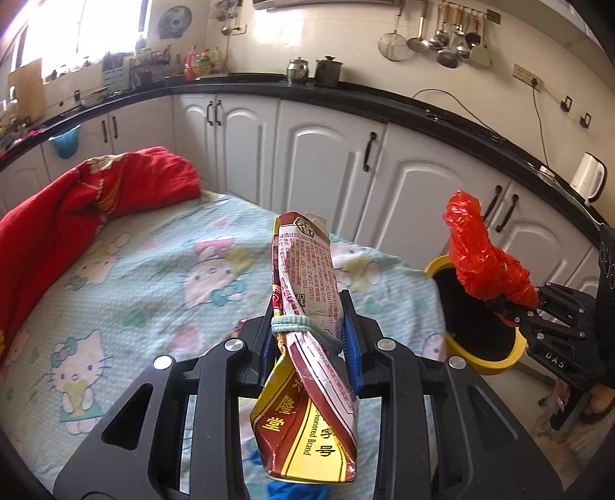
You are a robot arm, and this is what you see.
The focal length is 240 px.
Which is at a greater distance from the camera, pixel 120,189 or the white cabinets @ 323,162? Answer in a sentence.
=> Out of pixel 120,189 and the white cabinets @ 323,162, the one further from the camera is the white cabinets @ 323,162.
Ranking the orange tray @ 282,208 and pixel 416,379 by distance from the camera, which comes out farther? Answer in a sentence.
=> This image doesn't seem to have an orange tray in it.
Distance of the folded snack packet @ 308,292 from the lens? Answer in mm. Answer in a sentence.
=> Relative to the camera, the folded snack packet @ 308,292 sits at a depth of 95 mm.
